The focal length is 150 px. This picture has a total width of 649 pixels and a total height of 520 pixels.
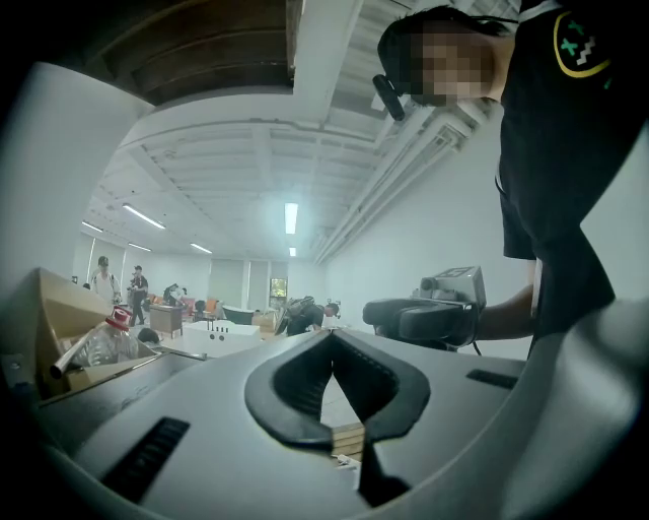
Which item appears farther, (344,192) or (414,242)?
(344,192)

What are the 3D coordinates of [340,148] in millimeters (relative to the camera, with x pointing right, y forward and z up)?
(151, 1442, 1195)

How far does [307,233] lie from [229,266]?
2.716 m

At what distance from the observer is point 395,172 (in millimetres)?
1347

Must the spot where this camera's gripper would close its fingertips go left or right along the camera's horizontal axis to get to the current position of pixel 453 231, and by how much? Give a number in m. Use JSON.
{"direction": "right", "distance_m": 1.118}

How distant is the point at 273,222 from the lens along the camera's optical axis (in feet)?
10.522

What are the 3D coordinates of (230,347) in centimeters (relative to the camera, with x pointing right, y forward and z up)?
(-171.9, 227.2, -159.5)

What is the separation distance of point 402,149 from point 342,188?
1.145 meters

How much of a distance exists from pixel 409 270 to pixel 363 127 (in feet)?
5.122

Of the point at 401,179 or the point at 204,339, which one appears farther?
the point at 204,339

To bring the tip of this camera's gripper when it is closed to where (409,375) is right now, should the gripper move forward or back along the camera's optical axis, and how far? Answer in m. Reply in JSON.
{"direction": "back", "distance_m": 0.060}

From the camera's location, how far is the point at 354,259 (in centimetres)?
324.7

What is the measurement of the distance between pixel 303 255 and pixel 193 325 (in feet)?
10.503

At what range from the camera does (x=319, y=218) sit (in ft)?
10.178

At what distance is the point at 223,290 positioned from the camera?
4106mm

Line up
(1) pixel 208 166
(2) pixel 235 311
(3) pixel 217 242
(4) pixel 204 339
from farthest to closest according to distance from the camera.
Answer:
1. (2) pixel 235 311
2. (3) pixel 217 242
3. (4) pixel 204 339
4. (1) pixel 208 166

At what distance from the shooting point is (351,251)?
3.436 meters

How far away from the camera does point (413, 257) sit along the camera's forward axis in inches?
63.98

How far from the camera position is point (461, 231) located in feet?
3.384

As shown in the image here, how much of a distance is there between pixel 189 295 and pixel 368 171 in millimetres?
5710

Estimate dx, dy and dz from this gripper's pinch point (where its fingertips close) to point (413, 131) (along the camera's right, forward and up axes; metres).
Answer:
(0.649, 0.755, 1.021)

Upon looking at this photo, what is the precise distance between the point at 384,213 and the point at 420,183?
0.753 m

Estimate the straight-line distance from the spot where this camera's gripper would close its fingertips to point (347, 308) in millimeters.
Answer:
3594

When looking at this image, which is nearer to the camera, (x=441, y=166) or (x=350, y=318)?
(x=441, y=166)

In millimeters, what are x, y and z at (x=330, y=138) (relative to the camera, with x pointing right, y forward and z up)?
(30, 1033, 960)

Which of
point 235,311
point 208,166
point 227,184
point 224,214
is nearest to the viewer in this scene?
point 208,166

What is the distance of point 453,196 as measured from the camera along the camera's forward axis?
1.078 metres
